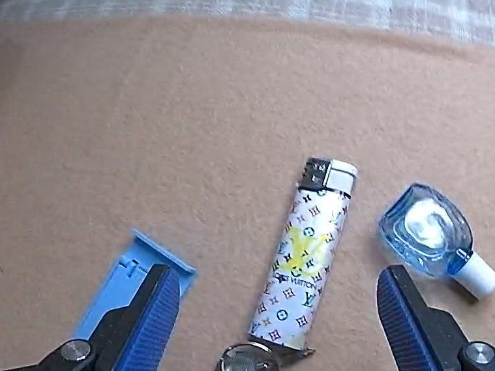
Measured from the camera, the patterned lighter is 151 millimetres away.
To grasp the patterned lighter, the gripper must open about 23 millimetres.
Tip to tip, the patterned lighter measures about 84 millimetres.
